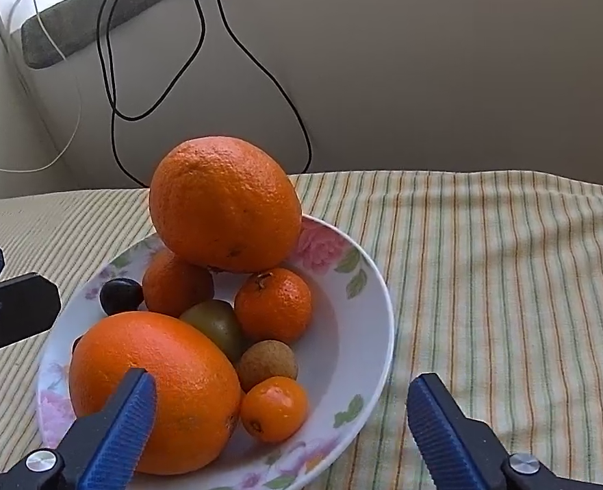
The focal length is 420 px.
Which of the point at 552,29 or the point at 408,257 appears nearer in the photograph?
the point at 408,257

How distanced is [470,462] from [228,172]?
13.7cm

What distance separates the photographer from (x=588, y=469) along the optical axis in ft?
0.410

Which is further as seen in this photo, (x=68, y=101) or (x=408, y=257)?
(x=68, y=101)

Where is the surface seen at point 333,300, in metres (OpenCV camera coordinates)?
(0.015, 0.026, 0.198)

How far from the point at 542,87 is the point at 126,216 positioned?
0.436 meters

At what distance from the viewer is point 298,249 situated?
0.224 metres

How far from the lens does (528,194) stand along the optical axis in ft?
0.801

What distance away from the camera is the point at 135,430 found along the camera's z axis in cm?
9.1

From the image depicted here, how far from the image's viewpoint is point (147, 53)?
1.506 feet

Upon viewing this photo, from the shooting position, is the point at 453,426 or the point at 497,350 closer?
the point at 453,426

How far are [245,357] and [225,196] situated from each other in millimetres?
69

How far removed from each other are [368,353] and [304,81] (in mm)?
369

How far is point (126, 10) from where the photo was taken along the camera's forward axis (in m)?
0.417

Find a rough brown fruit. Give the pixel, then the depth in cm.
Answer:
(268, 364), 16.9 cm

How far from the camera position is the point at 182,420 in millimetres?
129

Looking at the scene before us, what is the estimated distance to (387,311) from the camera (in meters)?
0.171

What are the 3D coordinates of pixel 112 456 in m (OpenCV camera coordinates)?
(-0.040, 0.045, 0.076)
